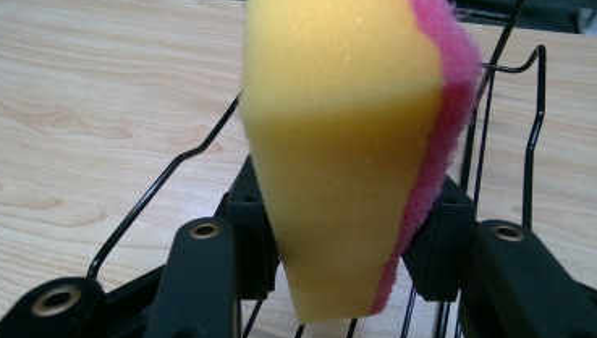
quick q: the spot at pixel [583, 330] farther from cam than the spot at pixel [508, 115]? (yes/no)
no
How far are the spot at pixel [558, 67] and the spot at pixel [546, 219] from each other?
13.1 cm
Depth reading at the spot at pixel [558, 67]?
24.2 cm
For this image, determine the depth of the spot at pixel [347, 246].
6.4 cm
